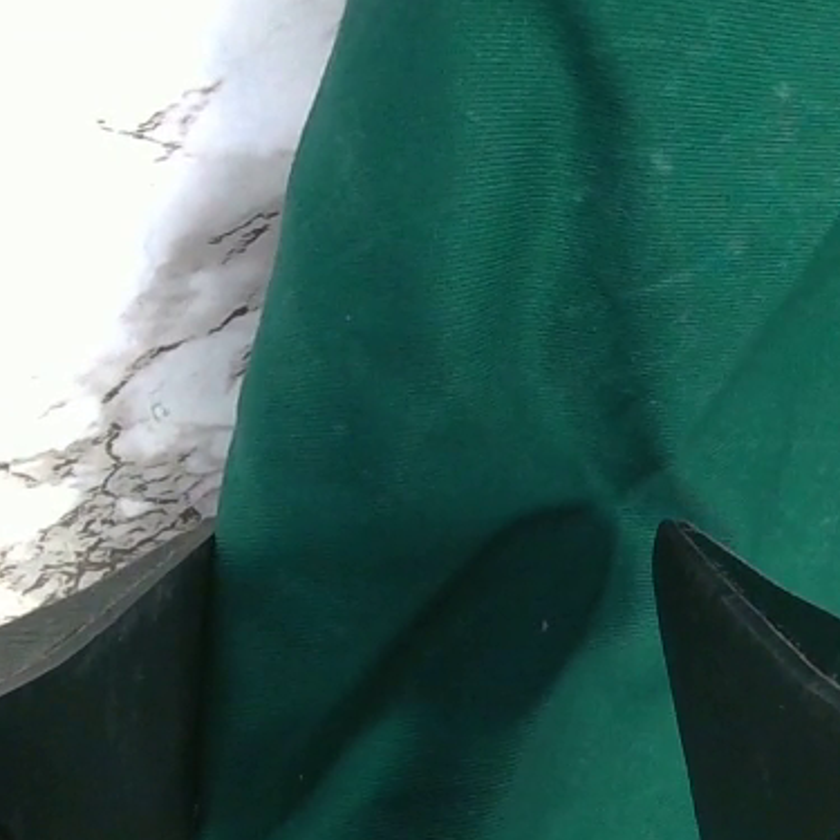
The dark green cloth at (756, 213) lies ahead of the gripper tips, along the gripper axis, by 0.044m.
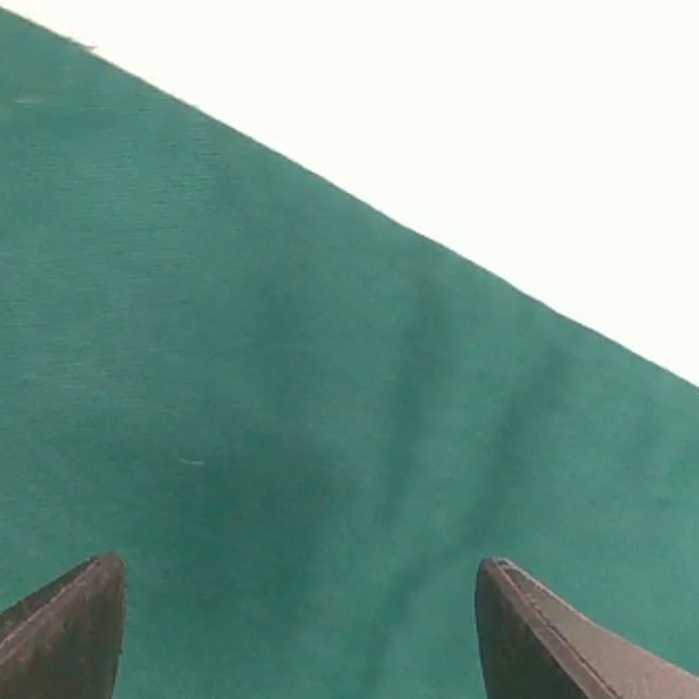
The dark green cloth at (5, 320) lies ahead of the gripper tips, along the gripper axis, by 0.065m.
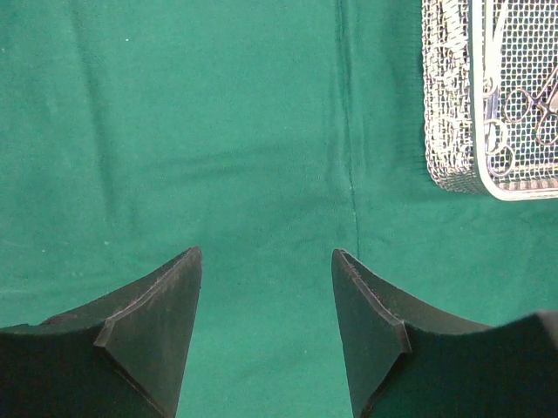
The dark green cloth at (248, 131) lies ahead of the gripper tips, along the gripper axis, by 0.125m.
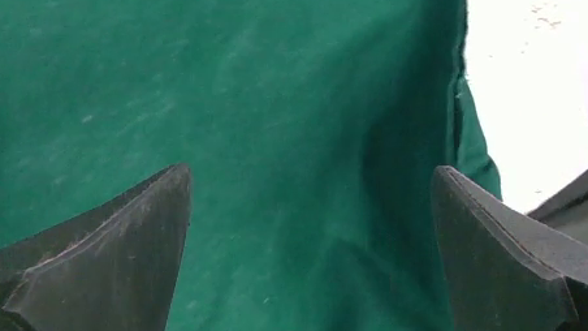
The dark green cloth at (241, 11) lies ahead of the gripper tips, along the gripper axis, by 0.113m.
